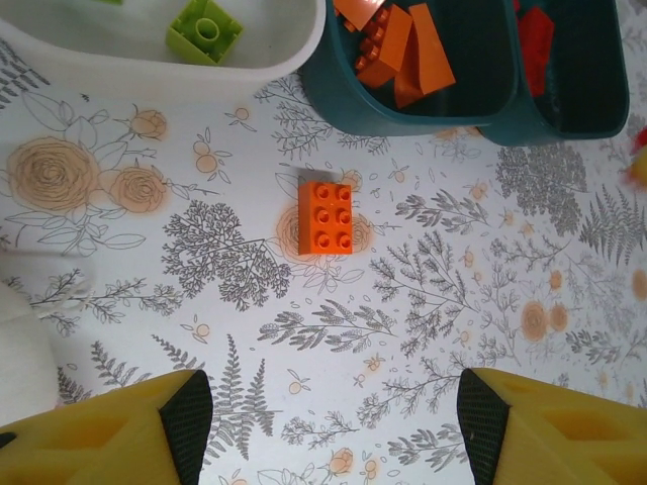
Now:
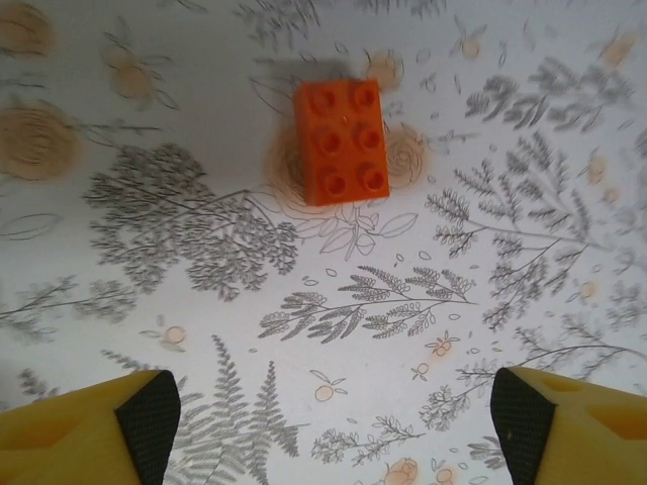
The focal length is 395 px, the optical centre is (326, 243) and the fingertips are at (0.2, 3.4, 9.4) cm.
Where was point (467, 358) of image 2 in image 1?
[389, 374]
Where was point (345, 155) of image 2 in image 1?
[330, 225]
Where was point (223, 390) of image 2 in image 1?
[228, 376]
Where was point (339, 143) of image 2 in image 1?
[328, 217]
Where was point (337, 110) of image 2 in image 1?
[328, 199]
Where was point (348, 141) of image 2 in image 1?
[333, 217]
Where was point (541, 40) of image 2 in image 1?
[437, 179]
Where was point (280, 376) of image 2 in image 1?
[267, 371]
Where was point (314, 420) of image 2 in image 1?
[286, 408]
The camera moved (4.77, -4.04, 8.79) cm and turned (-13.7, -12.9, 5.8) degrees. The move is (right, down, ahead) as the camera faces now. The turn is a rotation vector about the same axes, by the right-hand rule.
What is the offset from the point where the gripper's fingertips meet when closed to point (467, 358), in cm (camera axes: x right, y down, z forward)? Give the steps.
Same point in image 1: (389, 374)
Lens distortion: small
Corrected for the turn = (389, 374) rotated by (13.7, 12.9, -5.8) degrees = (489, 268)
Disparity in y = 268 - 358 = -90 px
Pixels from centre = 268 - 243 = 25 px
Depth = (focal length * move down - pixels from centre * move ahead) / disparity = (395 * (-4.04) - 25 * 8.79) / (-90) = (-1595.8 - 219.75) / (-90) = -1815.55 / (-90) = 20.2 cm
Right of the camera = (x - centre x) * depth / focal length = (467 - 326) * 20.2 / 395 = 7.2 cm
Down from the camera = (y - centre y) * depth / focal length = (358 - 243) * 20.2 / 395 = 5.9 cm
Offset = (right, down, depth) - fingertips = (7.2, 5.9, 20.2) - (0.2, 3.4, 9.4) = (7.0, 2.5, 10.8) cm
Between the fingers? no
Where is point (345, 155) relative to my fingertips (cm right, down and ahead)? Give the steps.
Same point in image 1: (330, 225)
Lens distortion: small
Corrected for the turn = (330, 225) rotated by (13.7, 12.9, -5.8) degrees = (416, 120)
Disparity in x = 416 - 345 = 71 px
Pixels from centre = 416 - 326 = 90 px
Depth = (focal length * move right - pixels from centre * move ahead) / disparity = (395 * 4.77 - 90 * 8.79) / 71 = (1884.15 - 791.1) / 71 = 1093.05 / 71 = 15.4 cm
Right of the camera = (x - centre x) * depth / focal length = (345 - 326) * 15.4 / 395 = 0.7 cm
Down from the camera = (y - centre y) * depth / focal length = (155 - 243) * 15.4 / 395 = -3.4 cm
Offset = (right, down, depth) - fingertips = (0.7, -3.4, 15.4) - (0.2, 3.4, 9.4) = (0.5, -6.8, 6.0) cm
Between the fingers? no
